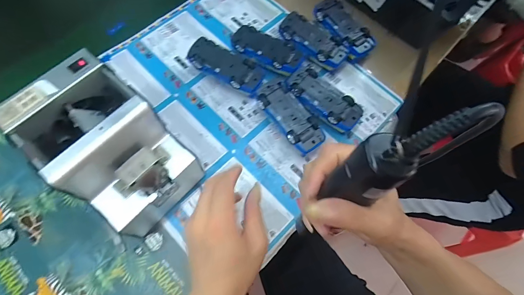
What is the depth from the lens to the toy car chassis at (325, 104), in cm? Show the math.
Opposite edges: (291, 74), (356, 124)
Physical size parallel to the image plane ≈ 13.5 cm
Size in pixels = √((356 − 291)² + (124 − 74)²) = 82 px
Focal length ≈ 270 px
Depth = focal length × physical size / size in pixels = 270 × 13.5 / 82 = 44.5 cm
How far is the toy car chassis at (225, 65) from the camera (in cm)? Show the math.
Opposite edges: (190, 47), (262, 83)
Physical size parallel to the image plane ≈ 13.8 cm
Size in pixels = √((262 − 190)² + (83 − 47)²) = 80 px
Depth = focal length × physical size / size in pixels = 270 × 13.8 / 80 = 46.6 cm
